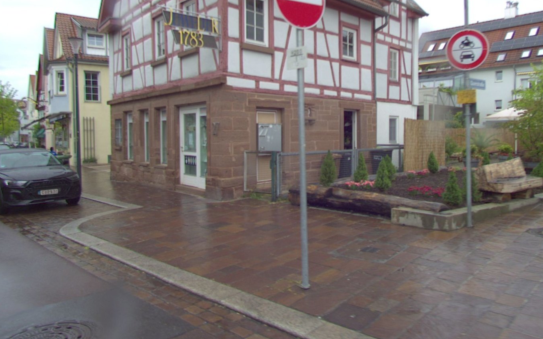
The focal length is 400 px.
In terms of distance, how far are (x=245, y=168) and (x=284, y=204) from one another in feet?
5.07

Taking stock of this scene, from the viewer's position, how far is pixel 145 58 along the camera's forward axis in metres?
12.8

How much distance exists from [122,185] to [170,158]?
3835 millimetres

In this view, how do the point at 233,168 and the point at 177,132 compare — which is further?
the point at 177,132

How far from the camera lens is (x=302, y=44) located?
12.1 ft

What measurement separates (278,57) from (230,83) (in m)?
1.78

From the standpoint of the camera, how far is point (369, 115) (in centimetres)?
1332

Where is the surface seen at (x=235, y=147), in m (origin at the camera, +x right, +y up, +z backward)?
(-0.86, 0.53, -9.69)

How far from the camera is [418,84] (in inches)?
704

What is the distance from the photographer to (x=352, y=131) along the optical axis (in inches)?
529

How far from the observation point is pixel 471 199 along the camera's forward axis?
23.4 feet

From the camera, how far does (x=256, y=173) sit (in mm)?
10289

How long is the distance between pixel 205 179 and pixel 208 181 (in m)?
0.12

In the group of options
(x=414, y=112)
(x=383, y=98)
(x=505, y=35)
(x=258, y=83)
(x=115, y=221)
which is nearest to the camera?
(x=505, y=35)

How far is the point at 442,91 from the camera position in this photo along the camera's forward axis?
35.9 meters

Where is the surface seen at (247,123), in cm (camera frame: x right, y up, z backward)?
(-58, 109, -980)

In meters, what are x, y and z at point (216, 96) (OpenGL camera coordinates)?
(-1.31, 1.70, -9.49)

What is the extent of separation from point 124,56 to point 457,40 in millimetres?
12213

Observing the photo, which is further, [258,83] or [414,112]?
[414,112]

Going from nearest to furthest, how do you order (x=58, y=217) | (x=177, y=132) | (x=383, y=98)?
(x=58, y=217) < (x=177, y=132) < (x=383, y=98)

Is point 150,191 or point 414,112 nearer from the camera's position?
point 150,191

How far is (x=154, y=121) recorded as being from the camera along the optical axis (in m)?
12.6

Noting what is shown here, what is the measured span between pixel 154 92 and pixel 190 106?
77.9 inches
